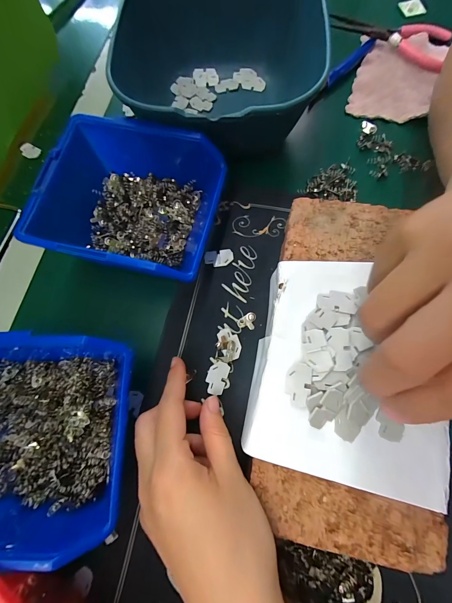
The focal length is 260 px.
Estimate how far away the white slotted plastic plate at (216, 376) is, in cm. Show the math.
Edges: (219, 360), (219, 395)
Actual span ≈ 2.9 cm
Apparent span = 395 − 360 = 35 px
Depth = focal length × actual span ÷ apparent span = 260 × 2.9 ÷ 35 = 21.5 cm
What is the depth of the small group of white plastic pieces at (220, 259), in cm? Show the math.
Edges: (204, 261), (233, 256)
Actual span ≈ 2.7 cm
Apparent span = √((233 − 204)² + (261 − 256)²) = 29 px
Depth = focal length × actual span ÷ apparent span = 260 × 2.7 ÷ 29 = 24.2 cm
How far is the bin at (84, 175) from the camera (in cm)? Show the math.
Edges: (40, 171), (214, 216)
Actual span ≈ 15.4 cm
Apparent span = √((214 − 40)² + (216 − 171)²) = 180 px
Depth = focal length × actual span ÷ apparent span = 260 × 15.4 ÷ 180 = 22.2 cm
